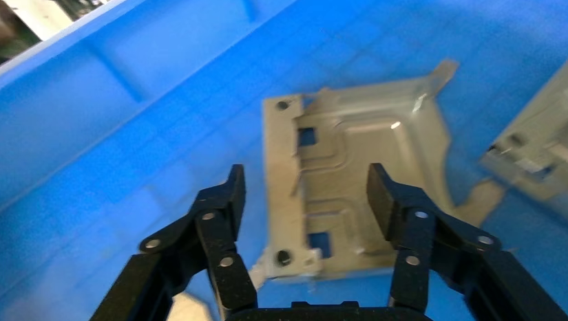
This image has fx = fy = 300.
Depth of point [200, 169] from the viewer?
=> That's 0.262 meters.
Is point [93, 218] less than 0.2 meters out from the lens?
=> no
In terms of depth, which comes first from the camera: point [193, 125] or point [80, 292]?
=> Point [80, 292] is closer.
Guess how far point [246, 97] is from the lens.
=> Somewhere near 0.293 meters.
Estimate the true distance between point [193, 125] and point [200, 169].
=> The distance is about 0.050 meters.
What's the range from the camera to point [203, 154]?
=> 0.269 meters.
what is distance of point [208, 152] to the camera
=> 0.269 meters from the camera.
